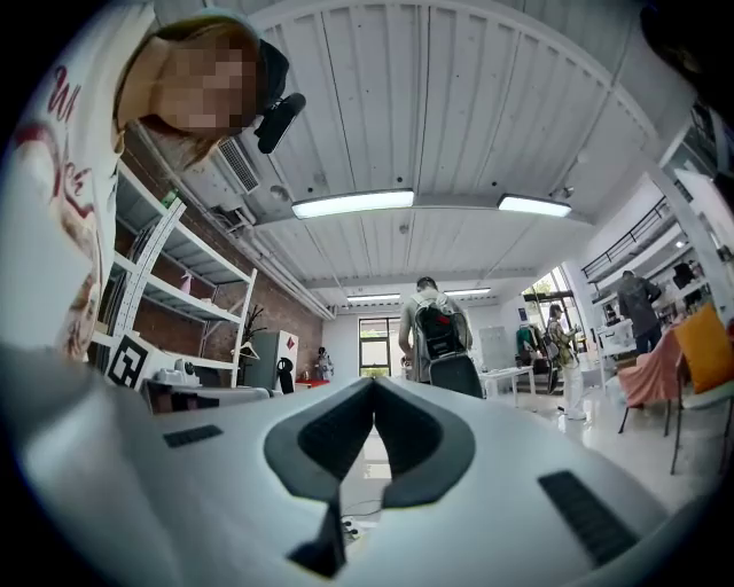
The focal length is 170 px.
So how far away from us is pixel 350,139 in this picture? 1.31 meters
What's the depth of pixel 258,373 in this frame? 1.97 meters
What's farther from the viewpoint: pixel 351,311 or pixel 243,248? pixel 351,311
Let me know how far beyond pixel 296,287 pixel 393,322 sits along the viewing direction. 1.85 meters
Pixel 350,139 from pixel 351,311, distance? 4.53 meters
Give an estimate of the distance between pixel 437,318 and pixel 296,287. 3.04 meters
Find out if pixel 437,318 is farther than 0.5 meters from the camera yep
